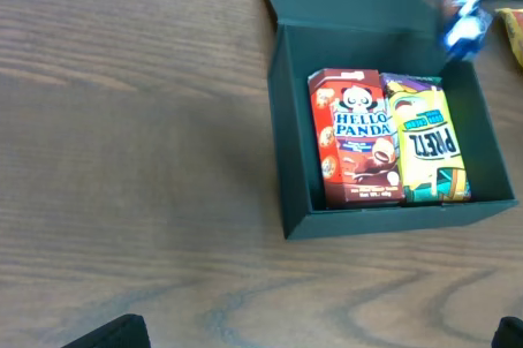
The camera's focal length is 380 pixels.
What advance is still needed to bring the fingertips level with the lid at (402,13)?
38.1 cm
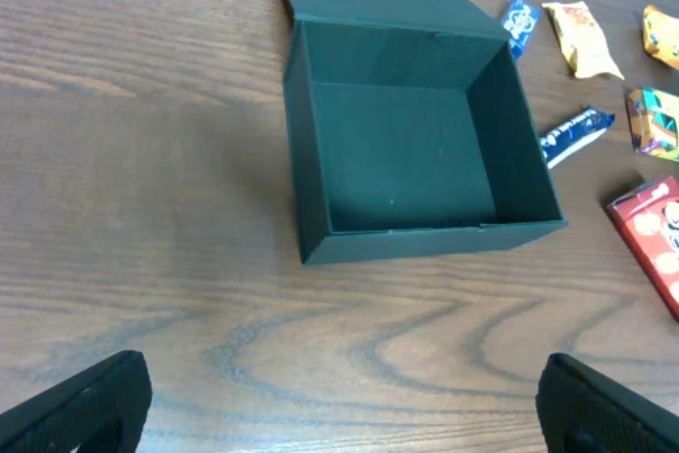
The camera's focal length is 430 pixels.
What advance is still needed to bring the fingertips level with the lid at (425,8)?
37.5 cm
